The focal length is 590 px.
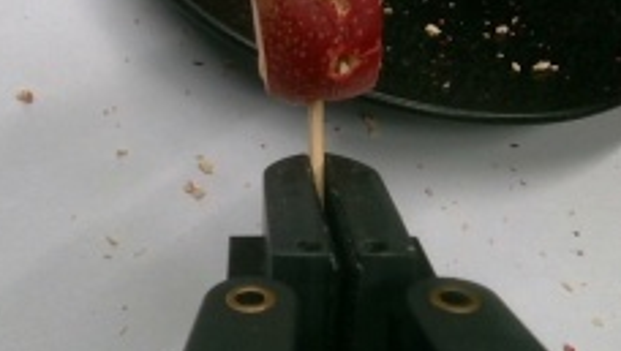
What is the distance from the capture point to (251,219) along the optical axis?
15.0 cm

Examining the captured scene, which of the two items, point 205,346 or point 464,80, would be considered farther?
point 464,80

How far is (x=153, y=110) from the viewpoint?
163 mm

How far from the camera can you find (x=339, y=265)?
0.267ft

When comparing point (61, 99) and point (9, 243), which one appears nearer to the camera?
point (9, 243)

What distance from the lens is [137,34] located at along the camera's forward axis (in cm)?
17.8

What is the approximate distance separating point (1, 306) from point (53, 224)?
0.022 meters

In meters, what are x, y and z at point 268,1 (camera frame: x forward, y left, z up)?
(0.082, 0.006, 0.024)

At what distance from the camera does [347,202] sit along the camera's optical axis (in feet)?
0.289

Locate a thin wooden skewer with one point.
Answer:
(314, 137)

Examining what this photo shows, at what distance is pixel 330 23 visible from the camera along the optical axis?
0.079m

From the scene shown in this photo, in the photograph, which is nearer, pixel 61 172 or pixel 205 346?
pixel 205 346

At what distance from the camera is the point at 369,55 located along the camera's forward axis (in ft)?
0.273

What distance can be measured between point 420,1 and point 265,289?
0.153 metres

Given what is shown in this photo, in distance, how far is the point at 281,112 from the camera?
17.2 cm

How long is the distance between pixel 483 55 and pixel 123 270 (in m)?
0.123

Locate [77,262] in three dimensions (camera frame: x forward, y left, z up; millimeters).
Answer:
(133, 54, -20)
